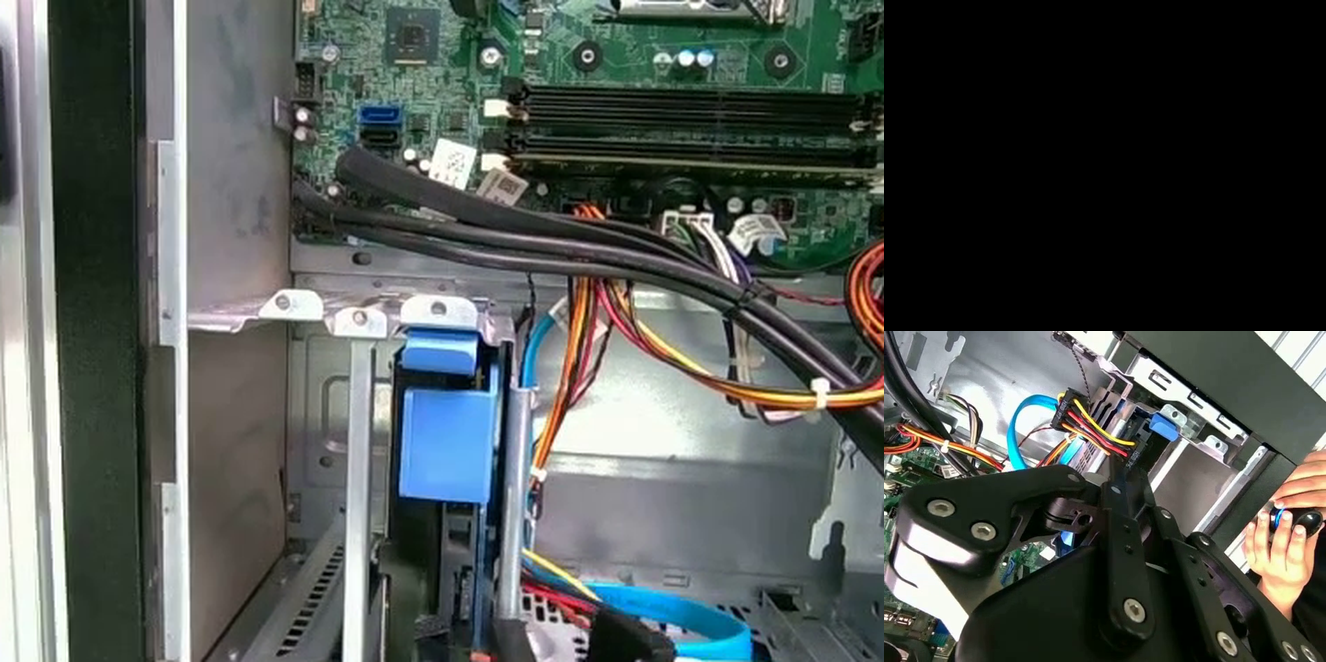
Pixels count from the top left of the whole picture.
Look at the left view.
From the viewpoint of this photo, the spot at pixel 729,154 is 27.9 cm away.
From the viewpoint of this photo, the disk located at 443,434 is 16.0 cm away.
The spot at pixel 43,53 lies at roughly 31.9 cm from the camera.
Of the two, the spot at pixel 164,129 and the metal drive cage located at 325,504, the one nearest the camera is the spot at pixel 164,129.
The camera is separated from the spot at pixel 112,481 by 15.1 cm.
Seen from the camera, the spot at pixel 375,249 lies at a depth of 30.6 cm.
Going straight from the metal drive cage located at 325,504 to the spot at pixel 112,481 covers 18.2 cm.
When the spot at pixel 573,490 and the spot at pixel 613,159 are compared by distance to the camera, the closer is the spot at pixel 613,159.
